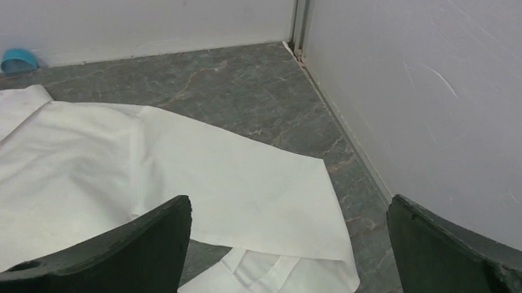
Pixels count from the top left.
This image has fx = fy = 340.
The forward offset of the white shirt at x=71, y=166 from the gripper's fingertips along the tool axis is 19.7 cm.
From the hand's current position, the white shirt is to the left.
